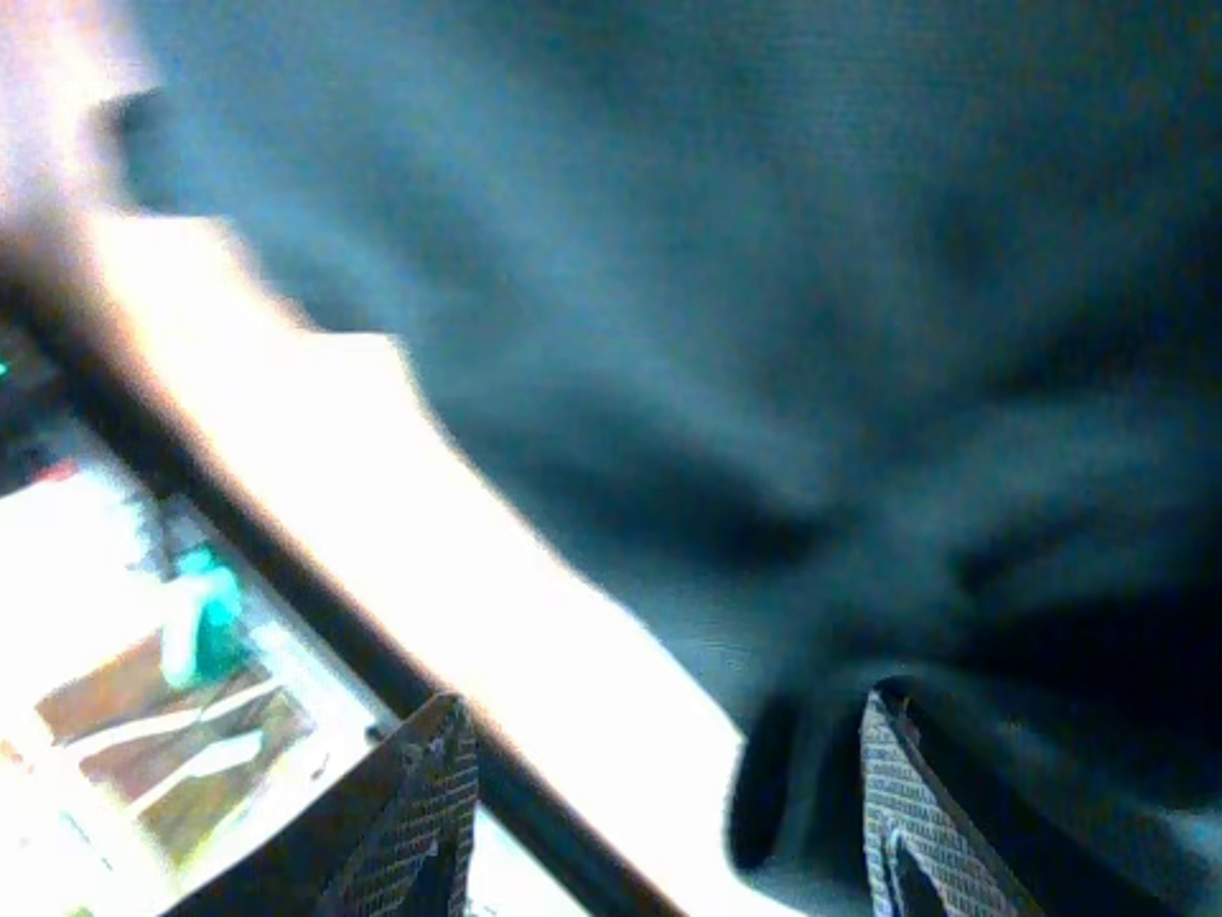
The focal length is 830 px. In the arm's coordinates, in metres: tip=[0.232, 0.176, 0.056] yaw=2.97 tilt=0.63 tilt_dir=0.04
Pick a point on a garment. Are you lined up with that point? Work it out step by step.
Garment: pixel (933, 306)
Spot straight below the gripper: (833, 559)
Gap right in the image ~ 0.009 m
Gap up in the image ~ 0.043 m
Image right, in the arm's axes = (cos(yaw), sin(yaw)) = (cos(2.97), sin(2.97)) = (-0.985, 0.171)
Image up, in the arm's axes = (-sin(yaw), cos(yaw)) = (-0.171, -0.985)
Move = gap right * image right + gap up * image up = 0.009 * (-0.985, 0.171) + 0.043 * (-0.171, -0.985) = (-0.016, -0.041) m
New position = tip + move = (0.232, 0.176) + (-0.016, -0.041) = (0.216, 0.135) m
Length of the move = sqrt((-0.016)**2 + (-0.041)**2) = 0.044 m
Lined up (within 0.02 m)? 0.044 >= 0.02, so no
